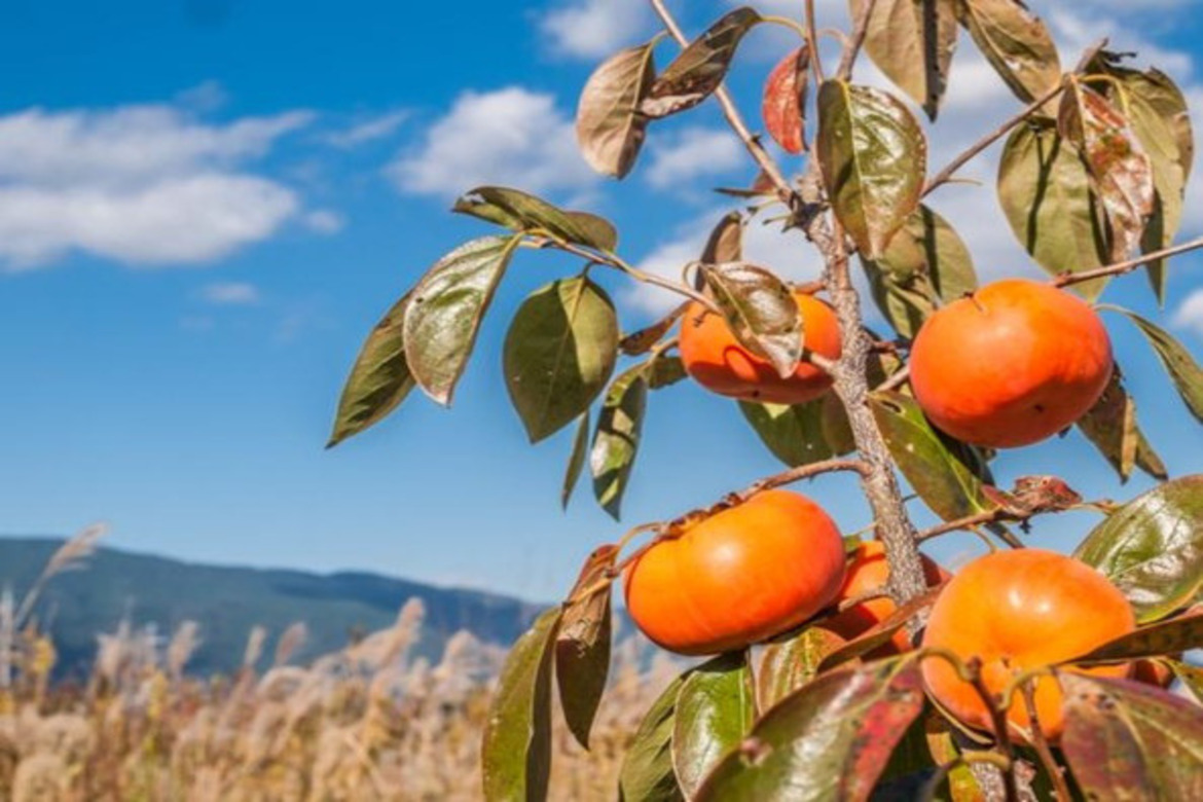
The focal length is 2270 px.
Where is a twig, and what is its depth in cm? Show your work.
Position in the image: (1010, 122)
Endpoints: (922, 192), (1105, 43)
Size in pixels = √((1105 - 922)² + (192 - 43)²) = 236 px
Actual size ≈ 9.1 cm
Depth = focal length · actual size / size in pixels = 2270 · 9.1 / 236 = 87.5 cm
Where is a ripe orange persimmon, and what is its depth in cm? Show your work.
Position in the image: (736, 575)
Endpoints: (630, 616), (837, 537)
Size in pixels = √((837 - 630)² + (616 - 537)²) = 222 px
Actual size ≈ 7.5 cm
Depth = focal length · actual size / size in pixels = 2270 · 7.5 / 222 = 76.7 cm
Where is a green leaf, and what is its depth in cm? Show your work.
Position in the image: (585, 644)
Endpoints: (578, 742), (599, 547)
Size in pixels = √((599 - 578)² + (742 - 547)²) = 196 px
Actual size ≈ 7.0 cm
Depth = focal length · actual size / size in pixels = 2270 · 7.0 / 196 = 81.1 cm
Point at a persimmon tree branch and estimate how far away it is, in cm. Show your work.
Position in the image: (627, 268)
Endpoints: (538, 240), (716, 306)
Size in pixels = √((716 - 538)² + (306 - 240)²) = 190 px
Actual size ≈ 7.1 cm
Depth = focal length · actual size / size in pixels = 2270 · 7.1 / 190 = 84.8 cm
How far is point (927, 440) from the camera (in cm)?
80.5
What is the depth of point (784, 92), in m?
0.939
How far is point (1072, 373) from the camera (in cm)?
79.2
